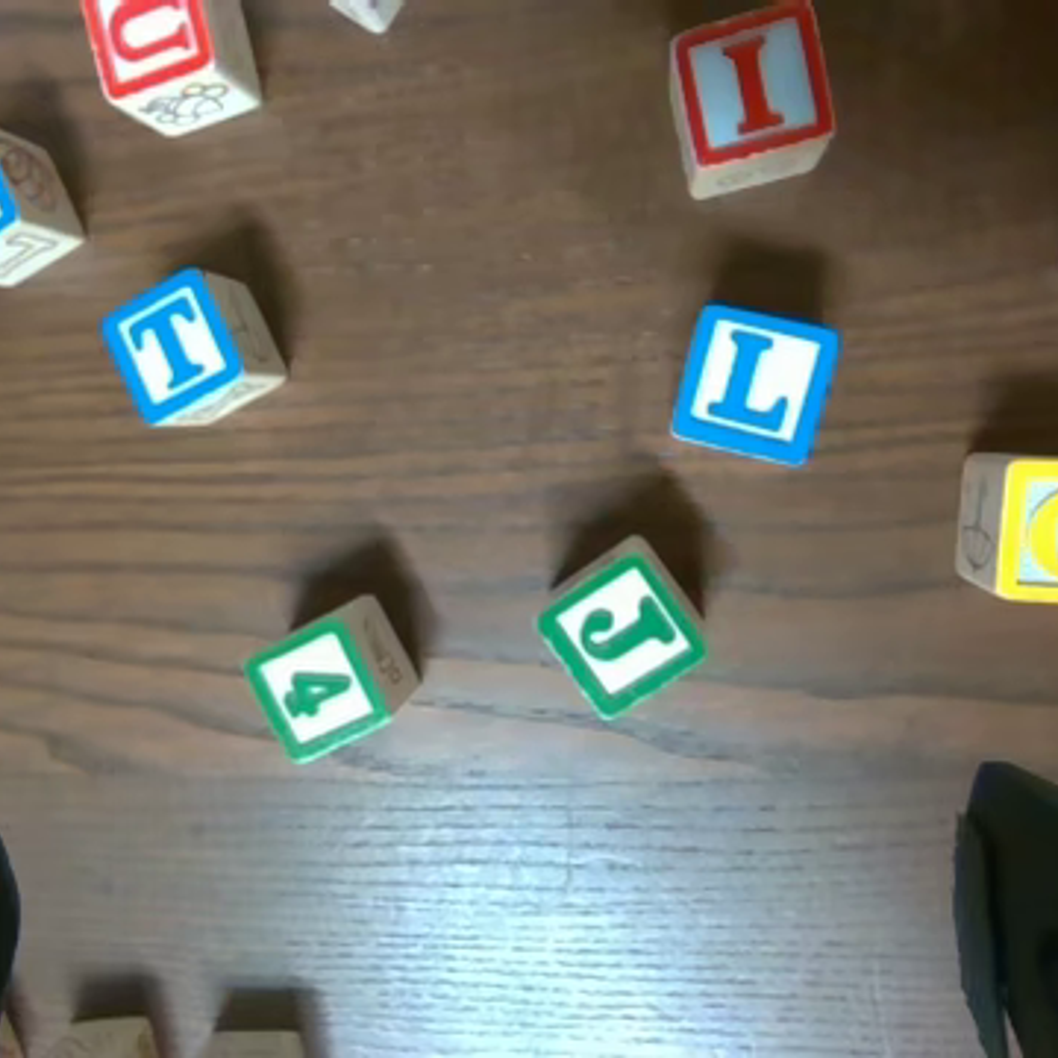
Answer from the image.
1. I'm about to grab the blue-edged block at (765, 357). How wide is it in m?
0.031
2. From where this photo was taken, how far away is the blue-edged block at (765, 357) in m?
0.207
